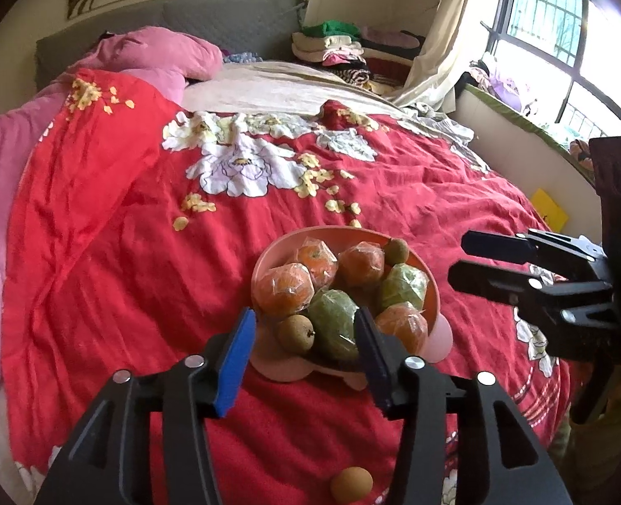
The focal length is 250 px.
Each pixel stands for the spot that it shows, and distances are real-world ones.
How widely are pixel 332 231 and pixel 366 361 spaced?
0.511ft

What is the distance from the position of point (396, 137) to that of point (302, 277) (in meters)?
0.433

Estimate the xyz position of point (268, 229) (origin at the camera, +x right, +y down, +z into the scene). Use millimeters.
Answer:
(-39, -22, 237)

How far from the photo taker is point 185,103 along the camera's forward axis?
1.726 feet

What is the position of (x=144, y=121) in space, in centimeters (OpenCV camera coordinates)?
(-23.8, -19.1, 27.2)

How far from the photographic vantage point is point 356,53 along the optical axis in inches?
50.41

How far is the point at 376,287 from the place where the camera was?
202 mm

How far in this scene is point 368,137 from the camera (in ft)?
1.373

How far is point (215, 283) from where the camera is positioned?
0.182 m

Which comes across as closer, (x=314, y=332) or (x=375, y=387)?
(x=375, y=387)

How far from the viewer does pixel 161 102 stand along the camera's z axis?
0.316 m

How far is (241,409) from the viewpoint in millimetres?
132

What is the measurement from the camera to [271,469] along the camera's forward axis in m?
0.109

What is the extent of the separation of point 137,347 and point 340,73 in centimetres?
168.8

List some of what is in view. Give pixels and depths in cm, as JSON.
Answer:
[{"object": "red flowered bedcover", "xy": [98, 258], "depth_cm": 17.7}, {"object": "small brown fruit", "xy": [296, 334], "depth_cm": 14.9}, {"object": "pink bowl", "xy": [262, 262], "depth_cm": 19.5}]

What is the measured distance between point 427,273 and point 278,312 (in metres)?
0.142

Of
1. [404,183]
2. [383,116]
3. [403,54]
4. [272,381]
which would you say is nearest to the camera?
[272,381]

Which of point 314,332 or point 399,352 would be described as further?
point 314,332
